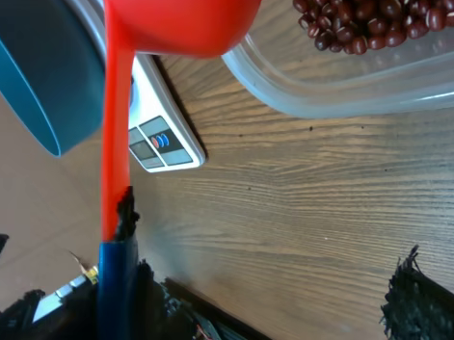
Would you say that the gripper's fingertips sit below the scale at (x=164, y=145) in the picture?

yes

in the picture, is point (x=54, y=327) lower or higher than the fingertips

lower

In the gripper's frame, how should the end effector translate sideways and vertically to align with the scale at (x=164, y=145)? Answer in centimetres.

11.9 centimeters left / 4.9 centimeters down

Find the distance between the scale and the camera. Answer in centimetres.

33.5 centimeters

